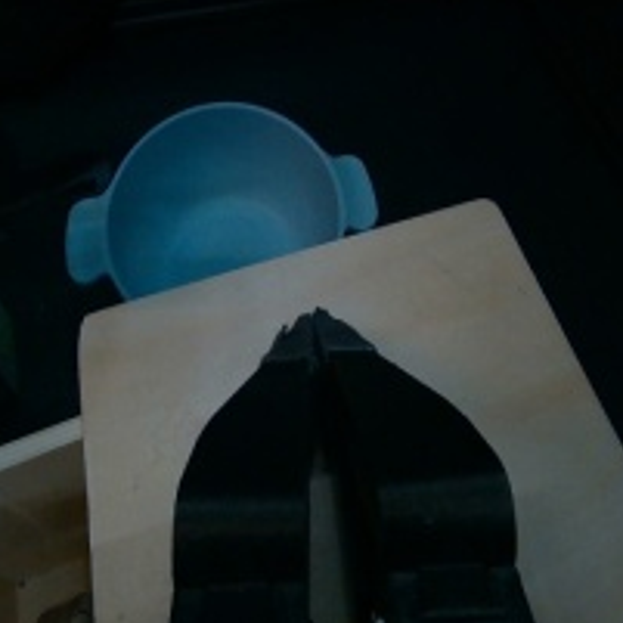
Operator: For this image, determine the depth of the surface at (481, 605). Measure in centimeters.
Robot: 7.0 cm
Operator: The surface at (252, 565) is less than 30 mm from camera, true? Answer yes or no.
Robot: no
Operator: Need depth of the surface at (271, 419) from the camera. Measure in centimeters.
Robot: 9.1 cm
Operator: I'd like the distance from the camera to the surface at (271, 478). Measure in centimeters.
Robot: 7.5 cm
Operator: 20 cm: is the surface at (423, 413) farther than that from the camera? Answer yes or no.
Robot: no
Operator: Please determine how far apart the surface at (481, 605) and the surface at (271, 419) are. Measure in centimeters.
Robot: 4.1 cm
